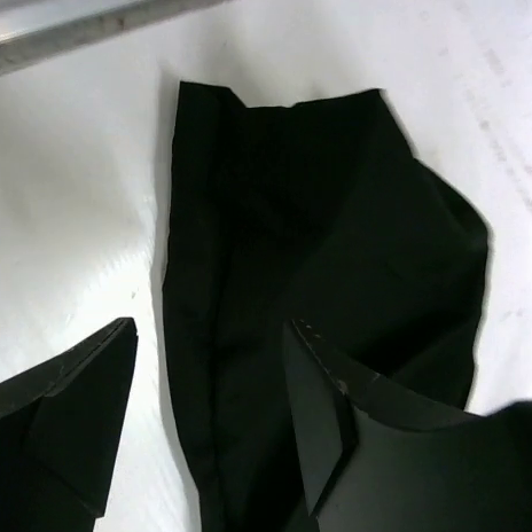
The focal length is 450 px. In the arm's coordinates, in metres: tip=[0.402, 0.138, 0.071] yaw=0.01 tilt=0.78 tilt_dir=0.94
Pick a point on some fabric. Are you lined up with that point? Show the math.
Fabric: pixel (298, 261)
Where the gripper would land if lowered straight down: (149, 281)
Offset right in the image ≈ 0.077 m
Offset up in the image ≈ -0.001 m
Image right, in the arm's axes = (cos(yaw), sin(yaw)) = (cos(0.01), sin(0.01)) = (1.000, 0.010)
Image up, in the arm's axes = (-sin(yaw), cos(yaw)) = (-0.010, 1.000)
Move = offset right × image right + offset up × image up = 0.077 × (1.000, 0.010) + (-0.001) × (-0.010, 1.000) = (0.077, 0.000) m
Target = tip + move = (0.402, 0.138) + (0.077, 0.000) = (0.479, 0.138) m
Length of the move = √(0.077² + 0.000²) = 0.077 m
Lined up (within 0.02 m)? 0.077 ≥ 0.02, so no
